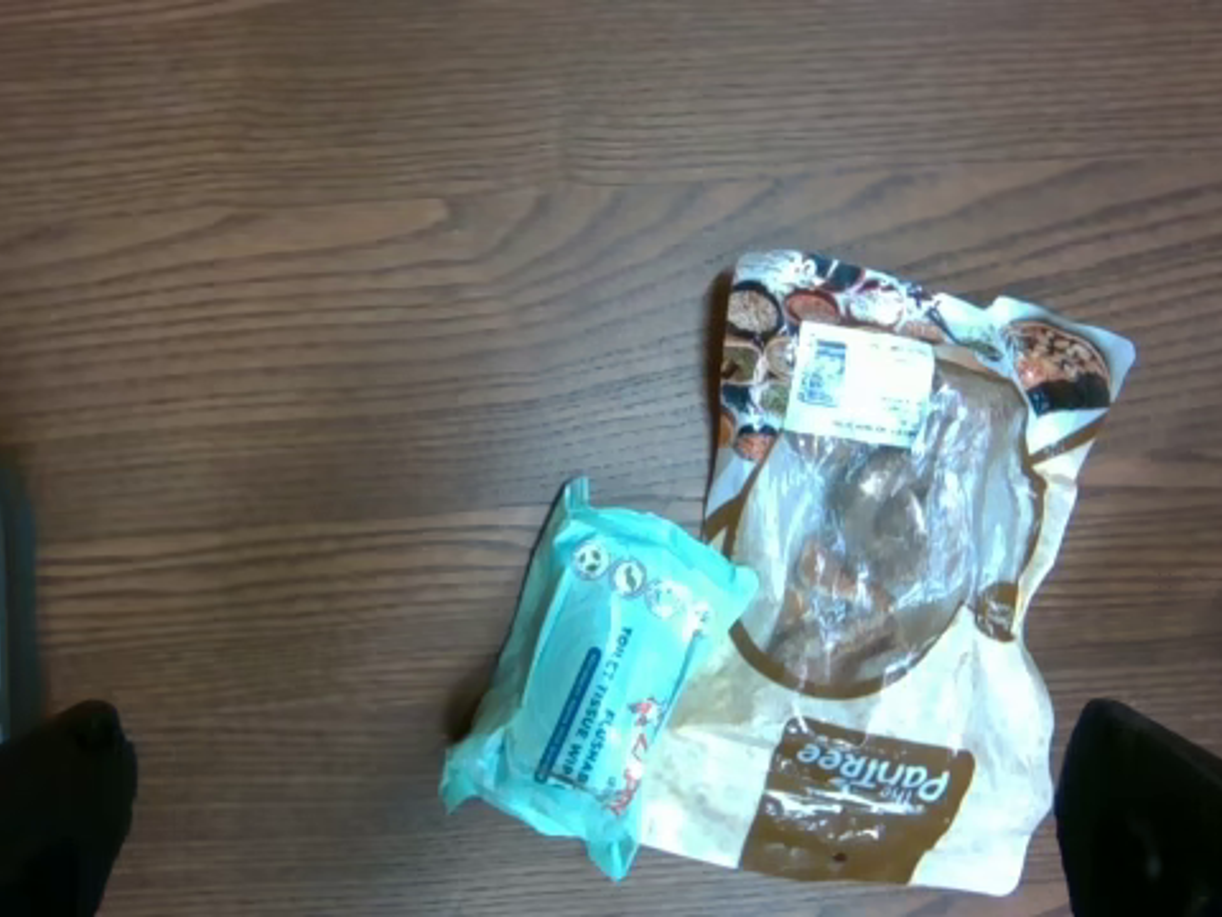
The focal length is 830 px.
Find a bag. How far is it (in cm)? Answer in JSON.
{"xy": [632, 599], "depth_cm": 29.4}
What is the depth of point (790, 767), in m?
0.292
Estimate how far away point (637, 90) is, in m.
0.330
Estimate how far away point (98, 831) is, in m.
0.086
